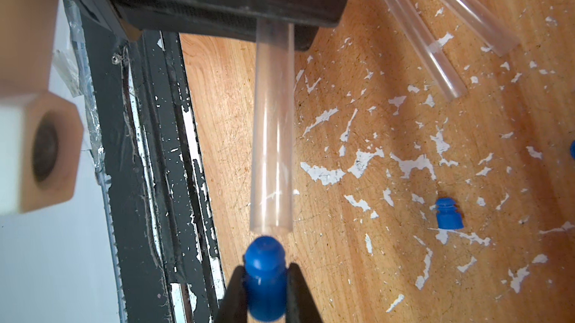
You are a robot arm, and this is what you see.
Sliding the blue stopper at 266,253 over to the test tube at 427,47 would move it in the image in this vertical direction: up.
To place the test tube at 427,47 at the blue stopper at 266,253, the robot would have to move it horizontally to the left in the image.
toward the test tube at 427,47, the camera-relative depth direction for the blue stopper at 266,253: farther
